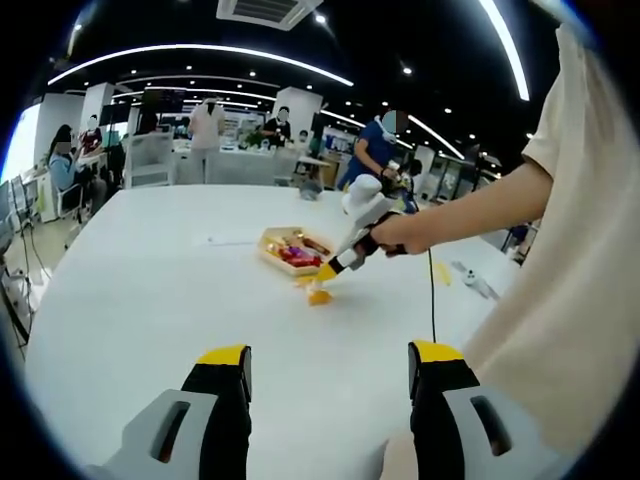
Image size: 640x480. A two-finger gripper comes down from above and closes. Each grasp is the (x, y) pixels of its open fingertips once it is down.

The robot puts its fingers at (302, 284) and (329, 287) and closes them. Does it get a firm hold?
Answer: Yes

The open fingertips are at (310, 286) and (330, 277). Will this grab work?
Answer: No

